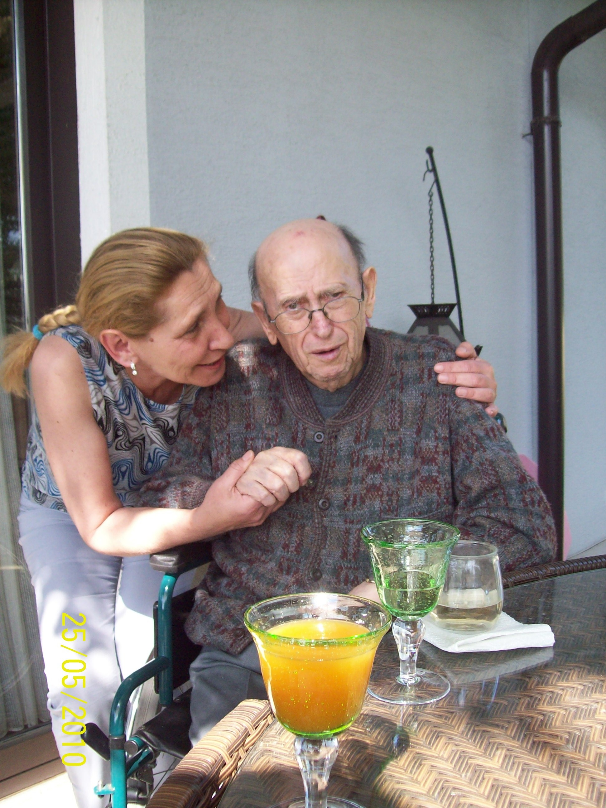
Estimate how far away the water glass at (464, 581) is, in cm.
99.9
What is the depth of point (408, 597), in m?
0.794
